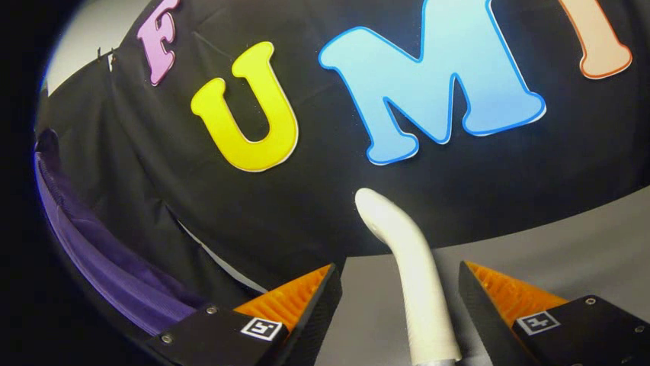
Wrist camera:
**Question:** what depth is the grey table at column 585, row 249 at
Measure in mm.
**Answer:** 128 millimetres.

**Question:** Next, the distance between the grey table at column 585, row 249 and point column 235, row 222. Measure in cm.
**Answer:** 79.8 centimetres.

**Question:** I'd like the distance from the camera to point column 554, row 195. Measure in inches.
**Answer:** 13.6 inches.

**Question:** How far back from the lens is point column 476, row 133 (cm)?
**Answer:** 36.8 centimetres.

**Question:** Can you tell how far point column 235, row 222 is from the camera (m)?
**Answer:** 0.735 metres.

